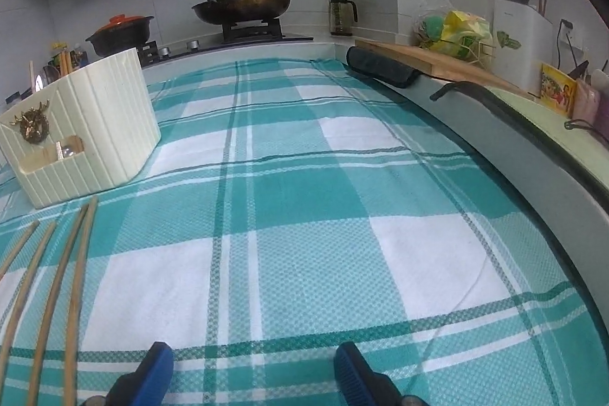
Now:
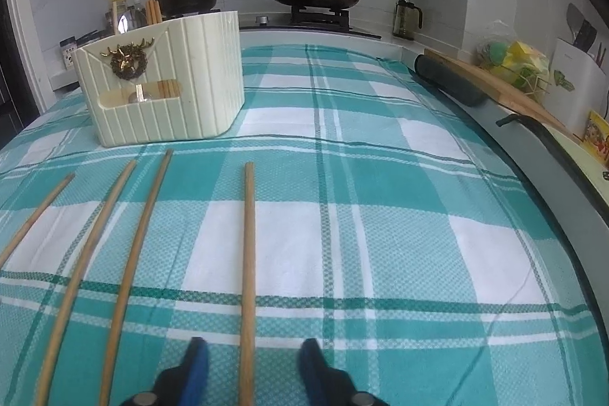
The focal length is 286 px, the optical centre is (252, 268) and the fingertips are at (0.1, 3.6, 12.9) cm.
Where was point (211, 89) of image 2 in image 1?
[111, 137]
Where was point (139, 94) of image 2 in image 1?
[60, 150]
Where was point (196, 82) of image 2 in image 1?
[93, 134]
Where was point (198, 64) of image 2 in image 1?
[92, 116]
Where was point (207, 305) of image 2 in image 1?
[100, 364]
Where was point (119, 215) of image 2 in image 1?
[40, 280]
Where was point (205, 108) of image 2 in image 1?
[109, 157]
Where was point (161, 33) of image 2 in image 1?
[54, 93]
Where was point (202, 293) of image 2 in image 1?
[96, 352]
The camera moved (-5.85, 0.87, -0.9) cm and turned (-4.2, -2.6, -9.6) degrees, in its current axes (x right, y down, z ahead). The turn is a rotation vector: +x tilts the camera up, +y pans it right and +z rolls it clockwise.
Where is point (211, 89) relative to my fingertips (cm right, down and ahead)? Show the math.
Match in image 1: (111, 137)
Lens distortion: too large to triangulate
Depth ≈ 21.9 cm
Right of the camera ≈ -3.7 cm
Down from the camera ≈ -16.2 cm
Offset = (right, down, depth) − fingertips = (-3.7, -16.2, 21.9) − (0.1, 3.6, 12.9) = (-3.8, -19.8, 9.0) cm
If I closed now, would that point be between the fingertips? no
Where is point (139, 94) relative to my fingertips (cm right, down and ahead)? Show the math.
Match in image 1: (60, 150)
Lens distortion: too large to triangulate
Depth ≈ 21.9 cm
Right of the camera ≈ -10.7 cm
Down from the camera ≈ -16.5 cm
Offset = (right, down, depth) − fingertips = (-10.7, -16.5, 21.9) − (0.1, 3.6, 12.9) = (-10.8, -20.1, 9.0) cm
If I closed now, would that point be between the fingertips? no
